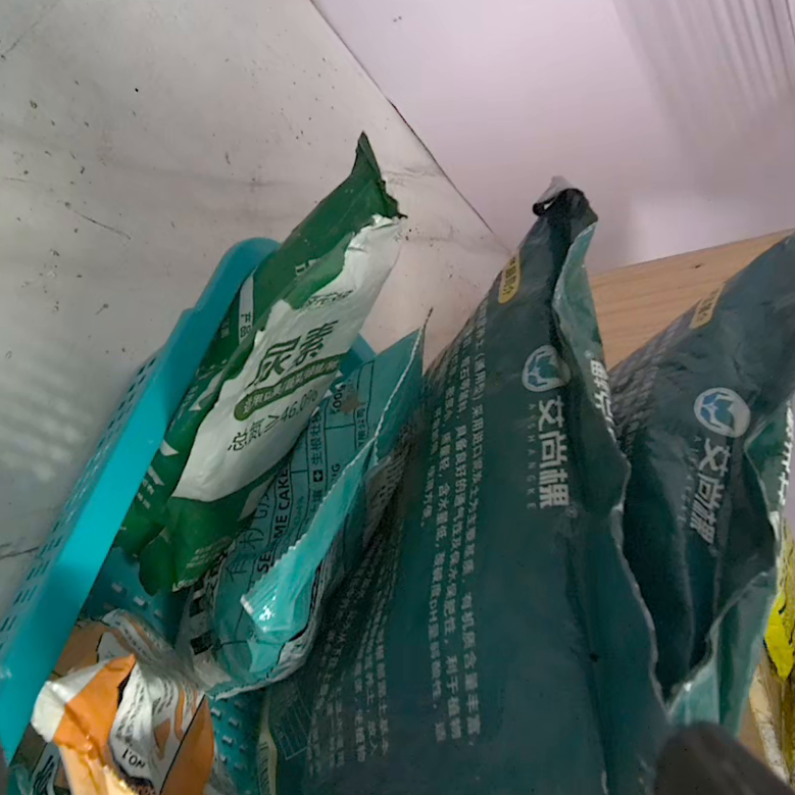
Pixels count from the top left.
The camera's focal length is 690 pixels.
how long the green fertilizer bag @ (x=197, y=512) is? Reply in plain English.
In real life, the green fertilizer bag @ (x=197, y=512) is about 21.1cm long.
Give me the width of the green fertilizer bag @ (x=197, y=512), please. Reply in plain English.
A grasp on the green fertilizer bag @ (x=197, y=512) requires a jaw opening of about 5.1cm.
Camera distance of the green fertilizer bag @ (x=197, y=512)? Reply in plain English.
In this image, the depth of the green fertilizer bag @ (x=197, y=512) is roughly 28.0cm.
